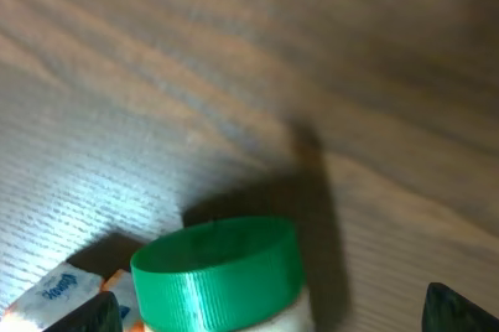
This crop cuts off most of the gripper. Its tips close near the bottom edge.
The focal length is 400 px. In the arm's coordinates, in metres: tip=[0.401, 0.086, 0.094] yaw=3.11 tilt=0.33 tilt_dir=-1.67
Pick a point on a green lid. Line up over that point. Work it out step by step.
Green lid: at (219, 278)
Going straight down, the gripper lands at: (261, 271)
Offset right in the picture ≈ -0.013 m
Offset up in the picture ≈ -0.001 m
Picture right, in the arm's axes = (cos(yaw), sin(yaw)) = (cos(3.11), sin(3.11)) = (-1.000, 0.032)
Picture up, in the arm's axes = (-sin(yaw), cos(yaw)) = (-0.032, -1.000)
Move = offset right * picture right + offset up * picture up = -0.013 * (-1.000, 0.032) + (-0.001) * (-0.032, -1.000) = (0.013, 0.001) m
New position = tip + move = (0.401, 0.086) + (0.013, 0.001) = (0.414, 0.087) m
Length of the move = sqrt(0.013^2 + 0.001^2) = 0.013 m
Lined up already (within 0.02 m)? 0.013 < 0.02, so yes
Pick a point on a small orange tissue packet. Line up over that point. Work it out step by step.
Small orange tissue packet: at (71, 285)
Going straight down, the gripper lands at: (261, 271)
Offset right in the picture ≈ -0.084 m
Offset up in the picture ≈ -0.023 m
Picture right, in the arm's axes = (cos(yaw), sin(yaw)) = (cos(3.11), sin(3.11)) = (-1.000, 0.032)
Picture up, in the arm's axes = (-sin(yaw), cos(yaw)) = (-0.032, -1.000)
Move = offset right * picture right + offset up * picture up = -0.084 * (-1.000, 0.032) + (-0.023) * (-0.032, -1.000) = (0.085, 0.020) m
New position = tip + move = (0.401, 0.086) + (0.085, 0.020) = (0.486, 0.106) m
Length of the move = sqrt(0.085^2 + 0.020^2) = 0.087 m
Lined up already (within 0.02 m)? 0.087 >= 0.02, so no
